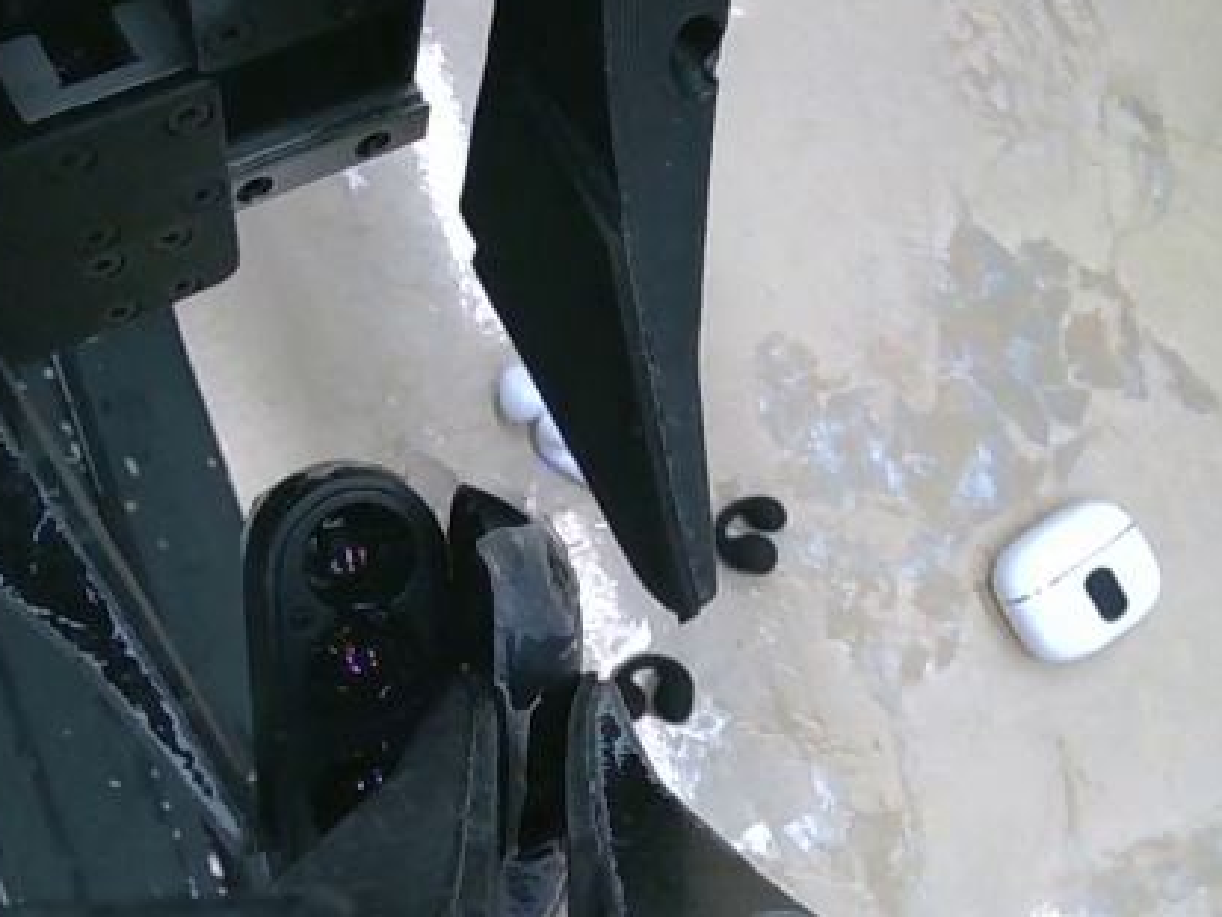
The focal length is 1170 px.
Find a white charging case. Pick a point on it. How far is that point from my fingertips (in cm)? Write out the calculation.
Where the fingertips would meet: pixel (536, 702), depth ≈ 14.9 cm
White charging case: pixel (1075, 584), depth ≈ 37.8 cm
Forward = object depth - fingertip depth = 37.8 - 14.9 = 22.9 cm
Right of the fingertips ≈ 17.4 cm
Down from the fingertips ≈ -1.1 cm
Distance = sqrt(forward^2 + right^2 + down^2) = sqrt(22.9^2 + 17.4^2 + (-1.1)^2) = 28.8 cm
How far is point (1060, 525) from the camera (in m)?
0.385
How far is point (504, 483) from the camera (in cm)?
37.8
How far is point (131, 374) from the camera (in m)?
0.366
